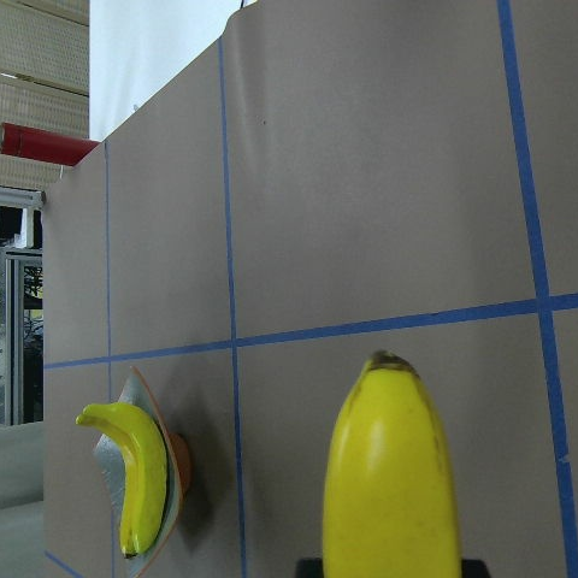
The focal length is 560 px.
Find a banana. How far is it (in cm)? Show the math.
Location: (388, 499)
Edges: (328, 464), (449, 464)
Size in pixels = 449 - 328 = 121 px
Actual size ≈ 3.4 cm
Depth = focal length × actual size / size in pixels = 560 × 3.4 / 121 = 15.7 cm
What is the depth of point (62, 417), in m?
1.140
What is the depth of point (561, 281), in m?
0.376
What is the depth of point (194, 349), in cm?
74.4
